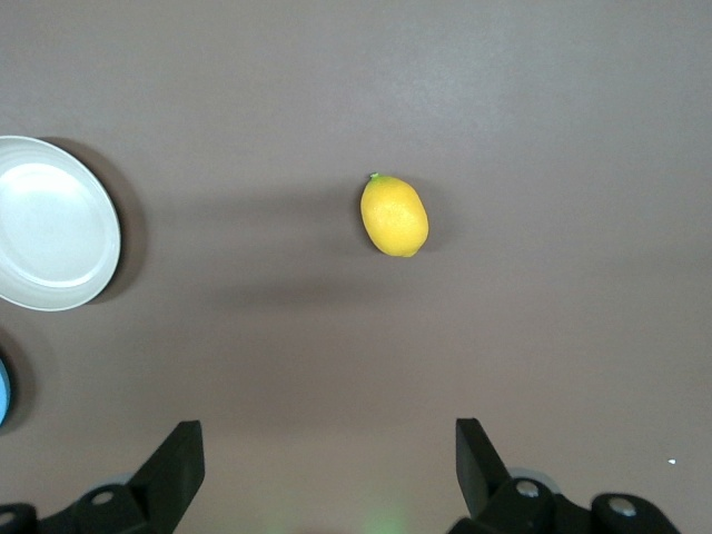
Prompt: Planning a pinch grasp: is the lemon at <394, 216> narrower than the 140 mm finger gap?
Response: yep

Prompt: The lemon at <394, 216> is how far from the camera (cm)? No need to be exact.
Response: 42 cm

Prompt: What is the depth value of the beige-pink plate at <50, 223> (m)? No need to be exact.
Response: 0.49 m

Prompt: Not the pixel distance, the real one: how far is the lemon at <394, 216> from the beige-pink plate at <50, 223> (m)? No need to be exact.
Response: 0.40 m

